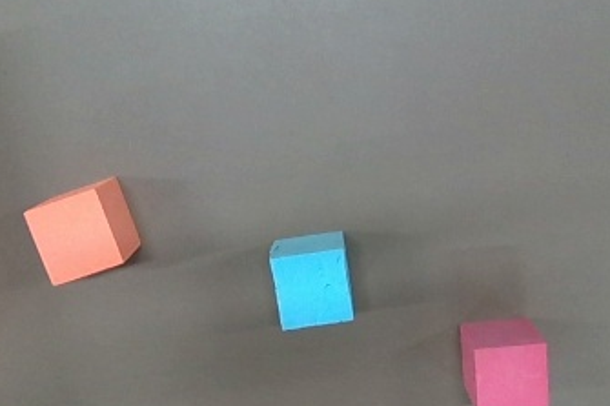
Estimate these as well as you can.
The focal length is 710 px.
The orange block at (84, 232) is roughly 78 millimeters across.
